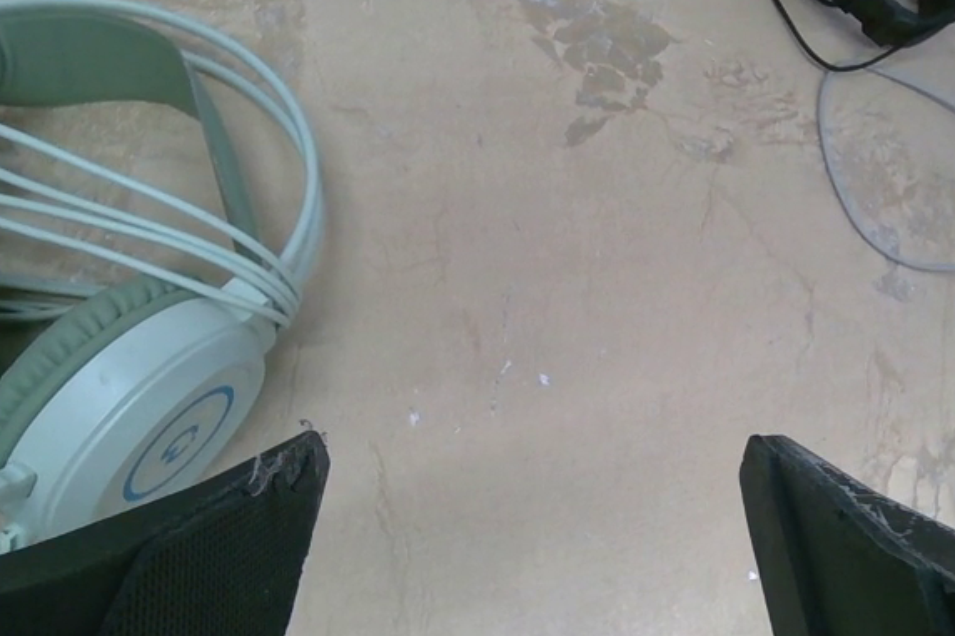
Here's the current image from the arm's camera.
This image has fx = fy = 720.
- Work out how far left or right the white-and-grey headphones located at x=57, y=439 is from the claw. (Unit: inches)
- 6.0 inches left
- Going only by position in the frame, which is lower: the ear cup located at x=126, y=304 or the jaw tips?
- the jaw tips
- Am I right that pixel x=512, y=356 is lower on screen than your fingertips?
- no
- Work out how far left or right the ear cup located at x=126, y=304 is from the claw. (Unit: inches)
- 5.7 inches left
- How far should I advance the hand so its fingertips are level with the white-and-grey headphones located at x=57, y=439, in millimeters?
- 39 millimeters
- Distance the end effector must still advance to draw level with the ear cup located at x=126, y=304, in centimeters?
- 8.3 centimeters
